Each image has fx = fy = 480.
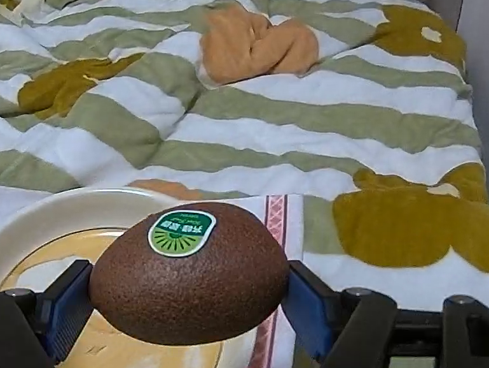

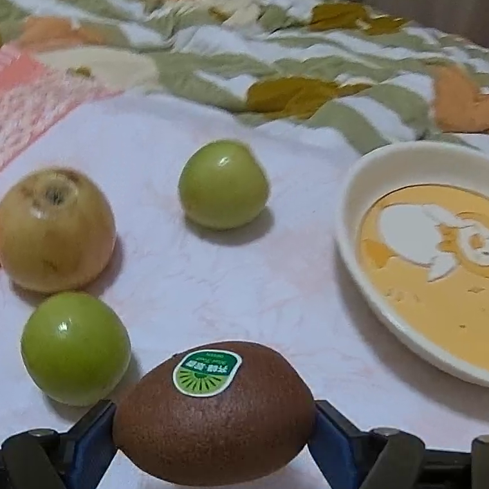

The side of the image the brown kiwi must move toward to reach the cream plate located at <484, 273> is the right.
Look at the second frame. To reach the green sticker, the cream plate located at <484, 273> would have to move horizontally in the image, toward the left.
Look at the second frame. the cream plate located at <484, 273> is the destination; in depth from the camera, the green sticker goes farther
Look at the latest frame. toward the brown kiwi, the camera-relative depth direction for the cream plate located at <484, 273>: closer
